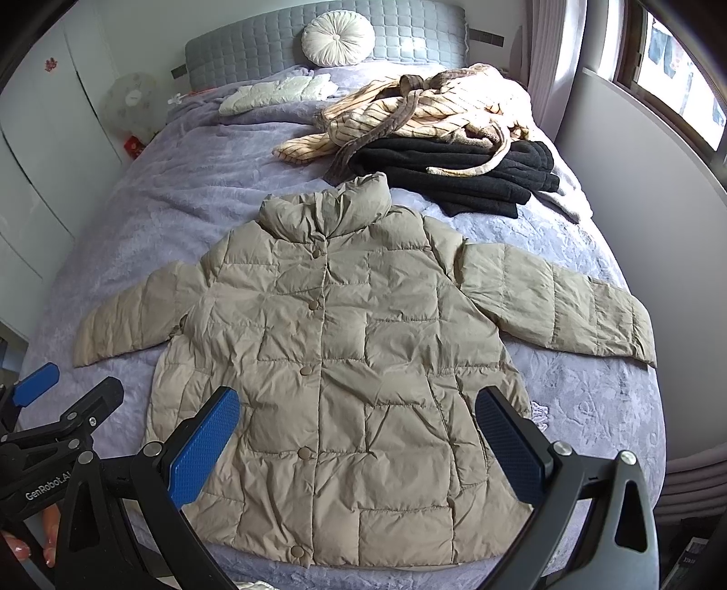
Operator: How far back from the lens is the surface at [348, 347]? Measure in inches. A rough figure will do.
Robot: Estimated at 13 inches.
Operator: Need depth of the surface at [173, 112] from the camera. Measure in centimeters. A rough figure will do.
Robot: 106 centimeters or so.
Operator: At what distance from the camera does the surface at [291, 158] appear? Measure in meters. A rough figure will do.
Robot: 0.65 meters.
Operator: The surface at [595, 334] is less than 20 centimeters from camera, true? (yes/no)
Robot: No.
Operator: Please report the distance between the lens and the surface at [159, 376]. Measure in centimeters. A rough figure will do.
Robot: The depth is 30 centimeters.
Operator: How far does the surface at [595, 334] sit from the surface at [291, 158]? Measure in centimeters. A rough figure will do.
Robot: Just about 77 centimeters.
